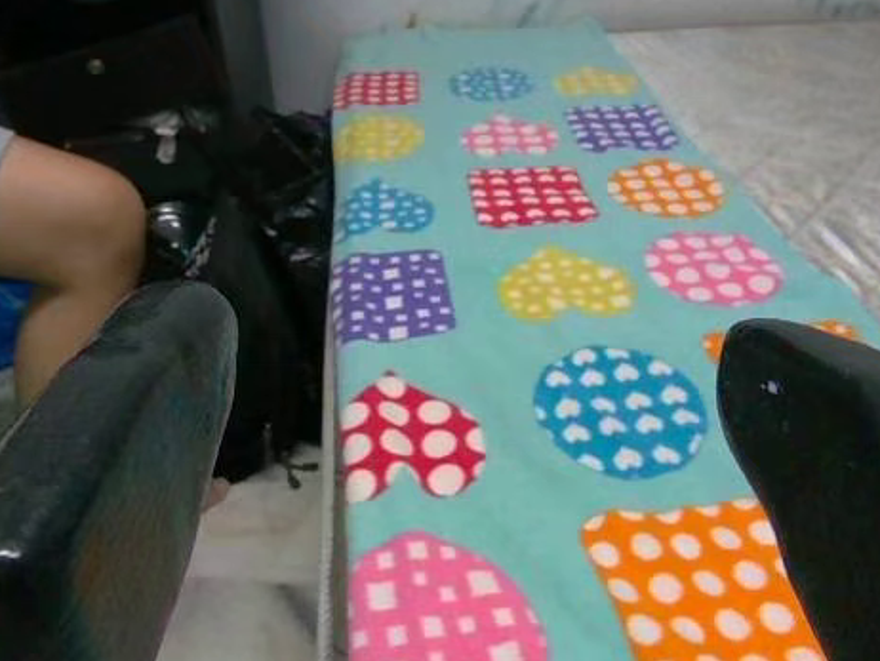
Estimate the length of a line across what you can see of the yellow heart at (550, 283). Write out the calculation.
Physical size: about 12.4 cm
Endpoints: (500, 283), (631, 283)
Size in pixels = 631 - 500 = 131 px
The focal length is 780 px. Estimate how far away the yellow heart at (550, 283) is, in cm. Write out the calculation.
Distance = focal length * physical size / size in pixels = 780 * 12.4 / 131 = 73.8 cm
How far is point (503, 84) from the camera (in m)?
1.16
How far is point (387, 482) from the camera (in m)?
0.54
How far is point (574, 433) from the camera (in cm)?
57.8
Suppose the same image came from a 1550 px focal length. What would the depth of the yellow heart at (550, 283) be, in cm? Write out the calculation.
Distance = focal length * physical size / size in pixels = 1550 * 12.4 / 131 = 146.7 cm
